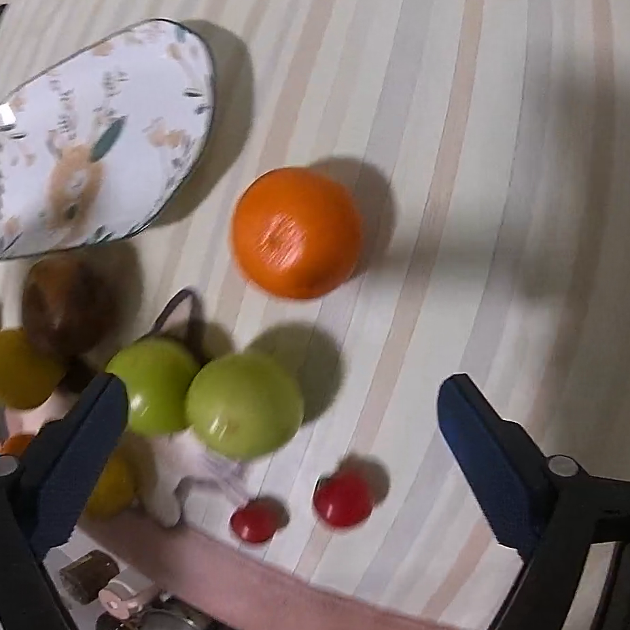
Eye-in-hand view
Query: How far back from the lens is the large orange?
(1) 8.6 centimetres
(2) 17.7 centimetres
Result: 2
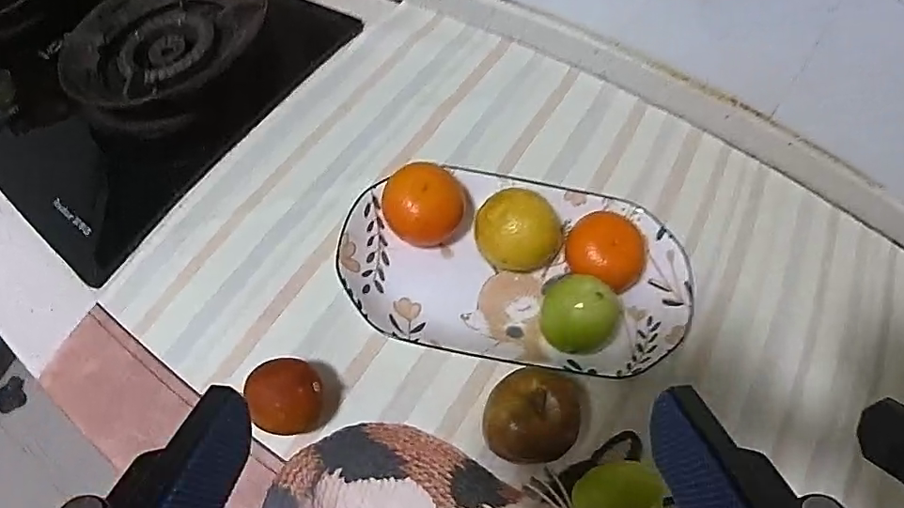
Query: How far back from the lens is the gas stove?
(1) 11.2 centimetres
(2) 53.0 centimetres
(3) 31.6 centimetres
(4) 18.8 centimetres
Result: 2
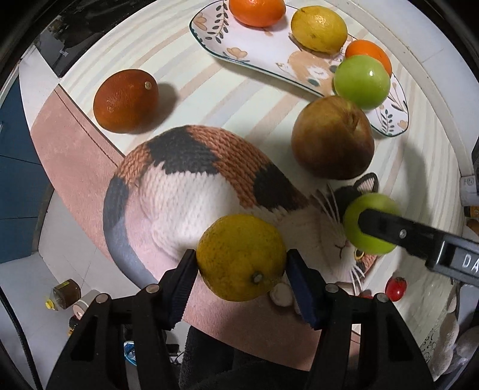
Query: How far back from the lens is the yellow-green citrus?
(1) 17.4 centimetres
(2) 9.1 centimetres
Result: 2
